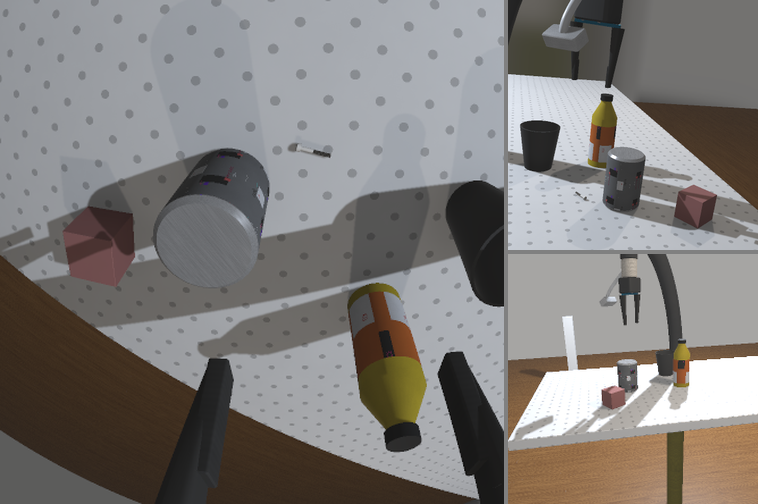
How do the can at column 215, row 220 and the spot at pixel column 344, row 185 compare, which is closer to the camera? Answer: the can at column 215, row 220
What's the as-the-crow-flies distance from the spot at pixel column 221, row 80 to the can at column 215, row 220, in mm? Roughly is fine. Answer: 135 millimetres
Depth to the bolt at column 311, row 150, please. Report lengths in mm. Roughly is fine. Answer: 298 millimetres
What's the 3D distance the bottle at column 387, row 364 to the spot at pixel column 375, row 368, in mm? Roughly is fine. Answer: 12 millimetres
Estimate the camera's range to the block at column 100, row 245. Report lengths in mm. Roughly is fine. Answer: 319 millimetres
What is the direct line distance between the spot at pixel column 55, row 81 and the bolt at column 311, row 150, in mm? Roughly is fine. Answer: 258 millimetres
